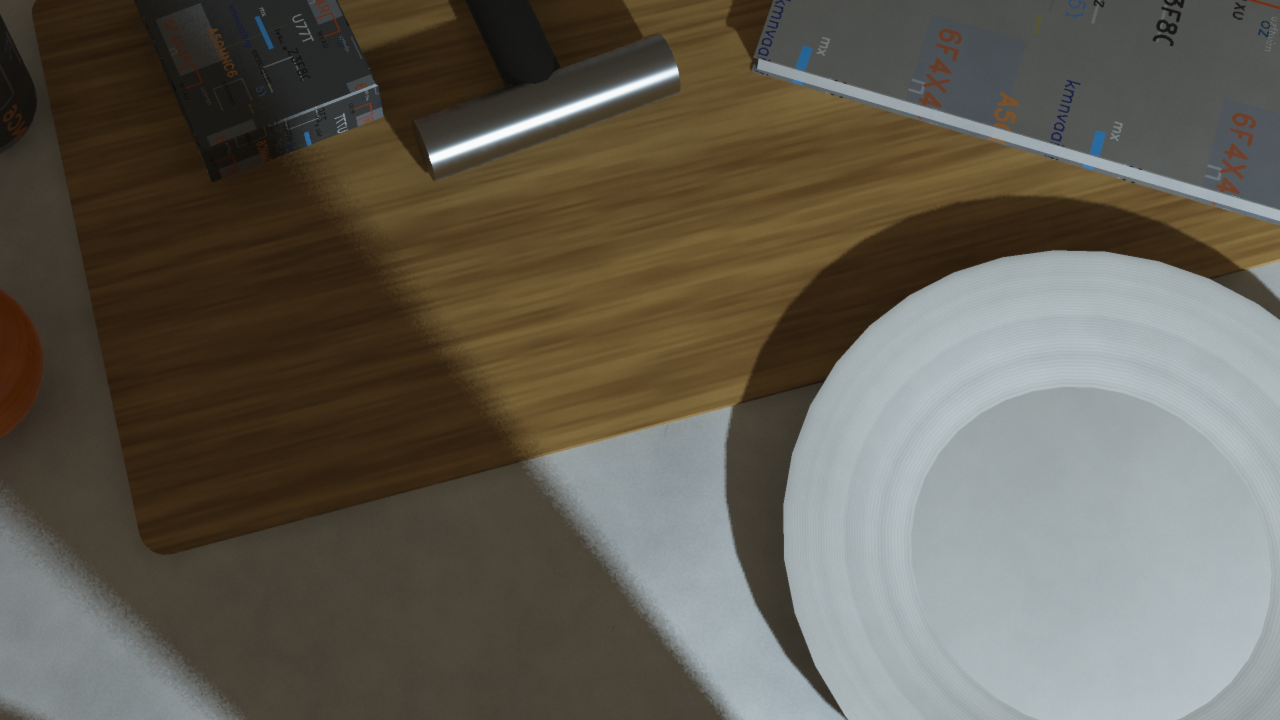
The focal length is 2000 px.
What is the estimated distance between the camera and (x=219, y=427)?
0.786m

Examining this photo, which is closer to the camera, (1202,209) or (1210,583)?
(1210,583)

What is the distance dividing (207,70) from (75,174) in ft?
0.234

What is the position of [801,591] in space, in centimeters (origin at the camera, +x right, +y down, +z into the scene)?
(6.0, 8.7, 74.6)

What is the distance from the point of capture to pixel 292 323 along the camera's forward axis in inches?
31.66

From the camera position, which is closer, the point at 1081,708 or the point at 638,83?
the point at 1081,708

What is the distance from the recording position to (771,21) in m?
0.852

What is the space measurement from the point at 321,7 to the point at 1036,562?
369mm

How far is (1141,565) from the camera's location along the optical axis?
0.774 m

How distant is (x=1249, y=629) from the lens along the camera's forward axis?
76.5 centimetres

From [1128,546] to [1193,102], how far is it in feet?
0.649

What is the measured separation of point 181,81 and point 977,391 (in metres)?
0.347

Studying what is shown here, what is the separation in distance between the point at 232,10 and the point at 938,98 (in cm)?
29.7

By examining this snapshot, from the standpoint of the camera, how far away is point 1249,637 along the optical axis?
764mm

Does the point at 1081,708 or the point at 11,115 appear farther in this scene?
the point at 11,115

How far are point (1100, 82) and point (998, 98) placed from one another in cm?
4.5

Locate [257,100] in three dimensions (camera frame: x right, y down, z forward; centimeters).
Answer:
(-15.6, -10.6, 81.3)

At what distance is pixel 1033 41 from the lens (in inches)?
33.53

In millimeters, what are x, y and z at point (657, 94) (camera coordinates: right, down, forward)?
(7, -111, 833)

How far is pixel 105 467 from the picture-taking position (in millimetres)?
781

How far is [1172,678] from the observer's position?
2.482ft
